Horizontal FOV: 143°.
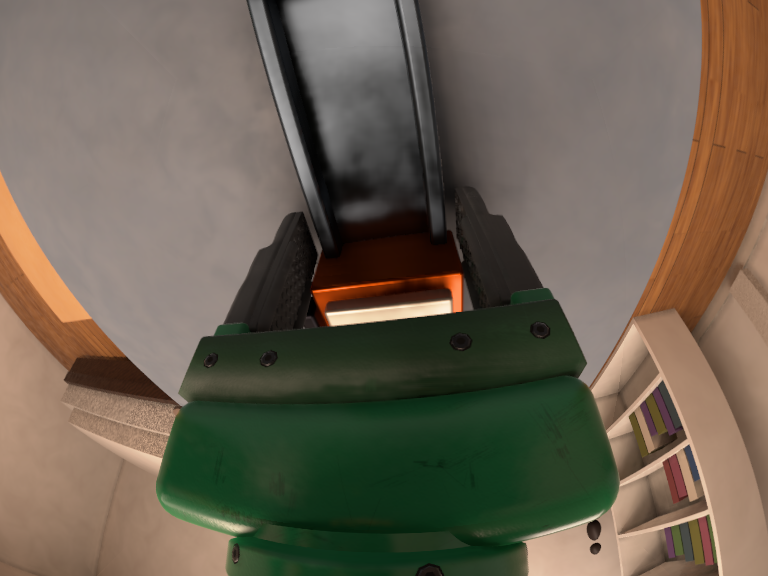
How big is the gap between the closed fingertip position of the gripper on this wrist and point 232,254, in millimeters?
100

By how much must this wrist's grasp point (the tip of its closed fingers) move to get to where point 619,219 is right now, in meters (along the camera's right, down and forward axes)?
(0.150, -0.011, 0.002)

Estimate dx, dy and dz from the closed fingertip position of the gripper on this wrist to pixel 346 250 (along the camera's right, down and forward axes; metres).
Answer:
(-0.017, 0.014, 0.001)

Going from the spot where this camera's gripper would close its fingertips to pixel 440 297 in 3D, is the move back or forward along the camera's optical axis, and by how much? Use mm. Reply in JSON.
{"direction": "back", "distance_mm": 24}

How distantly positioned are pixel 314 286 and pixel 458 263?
0.06m

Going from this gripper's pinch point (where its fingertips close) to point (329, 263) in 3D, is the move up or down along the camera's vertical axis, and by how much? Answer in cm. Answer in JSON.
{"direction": "down", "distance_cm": 2.1}

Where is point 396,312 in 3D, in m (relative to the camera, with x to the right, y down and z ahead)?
(0.005, 0.010, 0.130)

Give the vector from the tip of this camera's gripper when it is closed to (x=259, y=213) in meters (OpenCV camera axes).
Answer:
(-0.069, -0.009, 0.010)

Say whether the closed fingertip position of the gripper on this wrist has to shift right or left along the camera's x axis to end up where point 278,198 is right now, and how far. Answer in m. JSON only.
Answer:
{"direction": "left", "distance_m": 0.055}

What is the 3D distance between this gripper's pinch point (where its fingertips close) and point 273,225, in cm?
6.4

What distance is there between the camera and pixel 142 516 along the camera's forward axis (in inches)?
81.07

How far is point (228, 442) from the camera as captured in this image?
51 mm

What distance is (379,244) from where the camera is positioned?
0.492 feet

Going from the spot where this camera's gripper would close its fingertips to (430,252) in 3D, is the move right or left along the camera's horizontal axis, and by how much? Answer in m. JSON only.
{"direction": "right", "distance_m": 0.022}

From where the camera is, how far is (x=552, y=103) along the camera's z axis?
114mm

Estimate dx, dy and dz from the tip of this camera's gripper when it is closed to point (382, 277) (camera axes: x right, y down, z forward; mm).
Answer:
(1, 28, -19)

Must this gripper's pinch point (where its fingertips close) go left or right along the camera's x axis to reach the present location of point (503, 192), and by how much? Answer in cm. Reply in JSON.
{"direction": "right", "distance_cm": 6.4}

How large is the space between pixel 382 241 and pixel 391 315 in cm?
4.0

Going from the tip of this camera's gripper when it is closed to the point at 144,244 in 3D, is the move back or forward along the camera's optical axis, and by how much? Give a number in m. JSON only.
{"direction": "forward", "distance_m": 0.022}

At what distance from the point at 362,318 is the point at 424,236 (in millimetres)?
51
